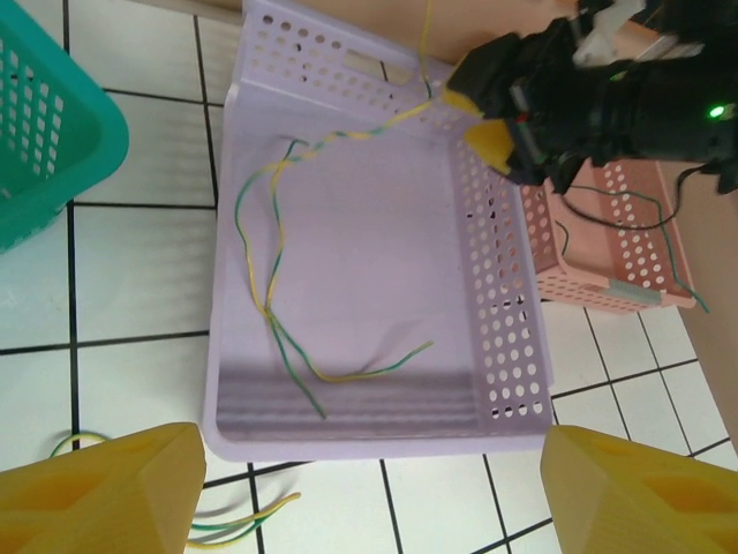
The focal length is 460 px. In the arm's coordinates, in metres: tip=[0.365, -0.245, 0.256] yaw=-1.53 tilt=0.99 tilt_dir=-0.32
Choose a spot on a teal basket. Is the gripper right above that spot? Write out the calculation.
Teal basket: pixel (62, 129)
Spot straight below the gripper: (189, 474)
Error right in the picture ≈ -0.108 m
Error up in the picture ≈ 0.176 m
Picture right, in the arm's axes = (cos(yaw), sin(yaw)) = (cos(-1.53), sin(-1.53)) = (0.041, -0.999)
Picture up, in the arm's axes = (-sin(yaw), cos(yaw)) = (0.999, 0.041)
Move = error right × picture right + error up × picture up = -0.108 × (0.041, -0.999) + 0.176 × (0.999, 0.041) = (0.171, 0.115) m
Target = tip + move = (0.365, -0.245) + (0.171, 0.115) = (0.536, -0.130) m
Length of the move = √(0.171² + 0.115²) = 0.206 m
Lined up (within 0.02 m)? 0.206 ≥ 0.02, so no
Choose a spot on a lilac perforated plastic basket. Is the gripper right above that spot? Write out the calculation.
Lilac perforated plastic basket: pixel (408, 253)
Spot straight below the gripper: (189, 474)
Error right in the picture ≈ 0.165 m
Error up in the picture ≈ 0.196 m
Picture right, in the arm's axes = (cos(yaw), sin(yaw)) = (cos(-1.53), sin(-1.53)) = (0.041, -0.999)
Picture up, in the arm's axes = (-sin(yaw), cos(yaw)) = (0.999, 0.041)
Move = error right × picture right + error up × picture up = 0.165 × (0.041, -0.999) + 0.196 × (0.999, 0.041) = (0.203, -0.157) m
Target = tip + move = (0.365, -0.245) + (0.203, -0.157) = (0.568, -0.402) m
Length of the move = √(0.203² + (-0.157)²) = 0.257 m
Lined up (within 0.02 m)? 0.257 ≥ 0.02, so no
